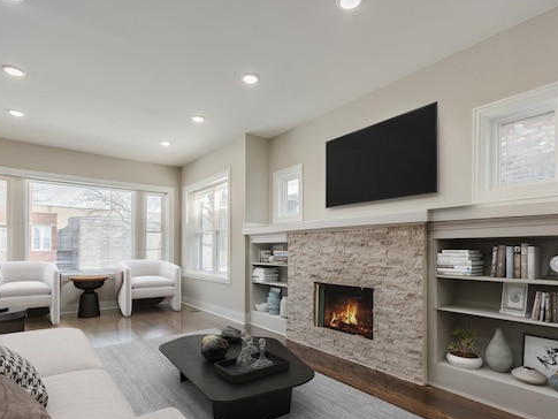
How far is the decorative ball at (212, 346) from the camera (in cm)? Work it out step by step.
Edge pixels: (214, 334), (214, 362)
True size: about 18.7 cm
Apparent size = 362 - 334 = 28 px
Focal length: about 330 px
Distance = focal length * true size / apparent size = 330 * 18.7 / 28 = 220.4 cm
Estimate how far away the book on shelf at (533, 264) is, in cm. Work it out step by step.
Edge pixels: (533, 245), (532, 279)
True size: about 22.5 cm
Apparent size = sqrt((533 - 532)^2 + (279 - 245)^2) = 34 px
Distance = focal length * true size / apparent size = 330 * 22.5 / 34 = 218.4 cm
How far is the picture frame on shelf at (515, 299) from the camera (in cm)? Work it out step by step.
Edge pixels: (514, 282), (514, 315)
True size: about 23.5 cm
Apparent size = 315 - 282 = 33 px
Distance = focal length * true size / apparent size = 330 * 23.5 / 33 = 235.0 cm
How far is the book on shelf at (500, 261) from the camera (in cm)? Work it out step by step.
Edge pixels: (502, 245), (500, 277)
True size: about 22.9 cm
Apparent size = sqrt((502 - 500)^2 + (277 - 245)^2) = 32 px
Distance = focal length * true size / apparent size = 330 * 22.9 / 32 = 236.2 cm
